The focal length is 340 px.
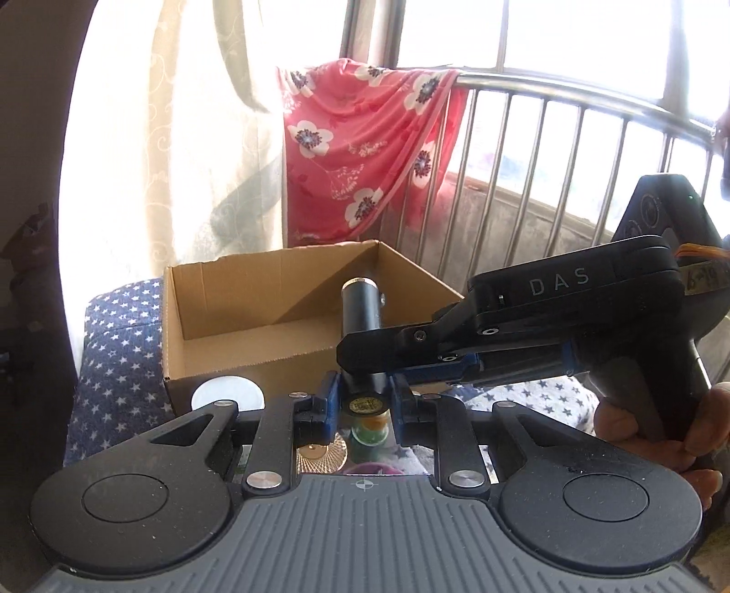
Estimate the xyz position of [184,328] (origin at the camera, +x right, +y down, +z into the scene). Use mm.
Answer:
(-258, 30, 431)

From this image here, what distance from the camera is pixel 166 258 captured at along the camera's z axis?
0.96 m

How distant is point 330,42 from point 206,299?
1781 mm

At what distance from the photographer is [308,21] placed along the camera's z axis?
52.37 inches

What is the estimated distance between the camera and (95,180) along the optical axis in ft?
1.50

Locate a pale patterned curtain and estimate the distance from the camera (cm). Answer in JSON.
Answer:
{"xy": [183, 137], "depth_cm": 84.8}

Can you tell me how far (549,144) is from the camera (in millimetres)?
977

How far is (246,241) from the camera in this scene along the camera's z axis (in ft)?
4.11

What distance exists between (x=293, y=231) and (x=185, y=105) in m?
0.86

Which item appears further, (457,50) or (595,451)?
(457,50)

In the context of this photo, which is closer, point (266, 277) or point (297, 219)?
point (266, 277)

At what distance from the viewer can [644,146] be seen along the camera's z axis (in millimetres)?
715

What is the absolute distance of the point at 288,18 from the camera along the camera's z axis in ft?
4.12

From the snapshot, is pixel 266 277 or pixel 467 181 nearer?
pixel 266 277

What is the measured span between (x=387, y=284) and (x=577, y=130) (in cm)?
91.9

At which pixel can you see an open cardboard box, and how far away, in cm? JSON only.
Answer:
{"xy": [256, 292], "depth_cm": 46.7}

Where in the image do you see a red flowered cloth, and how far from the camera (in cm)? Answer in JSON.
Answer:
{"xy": [356, 151], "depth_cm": 143.0}

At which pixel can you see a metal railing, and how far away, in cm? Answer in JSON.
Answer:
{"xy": [548, 91], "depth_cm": 87.1}

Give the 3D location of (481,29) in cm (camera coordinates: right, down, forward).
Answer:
(50.9, -126.3, 114.1)

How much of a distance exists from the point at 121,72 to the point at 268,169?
2.626 feet

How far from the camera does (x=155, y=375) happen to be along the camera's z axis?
0.35 m
